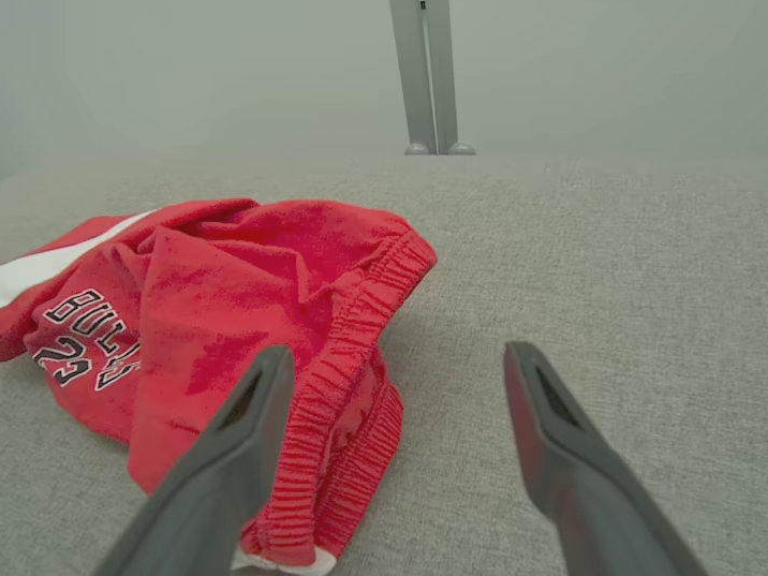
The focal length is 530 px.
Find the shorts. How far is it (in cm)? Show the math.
Pixel: (227, 288)
Edge pixels: (127, 445), (328, 200)
Size in pixels = √((328 − 127)² + (445 − 200)²) = 317 px
Real size ≈ 12.8 cm
Depth = focal length × real size / size in pixels = 530 × 12.8 / 317 = 21.4 cm
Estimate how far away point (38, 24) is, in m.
0.871
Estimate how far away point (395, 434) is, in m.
0.206
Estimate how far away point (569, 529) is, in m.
0.077
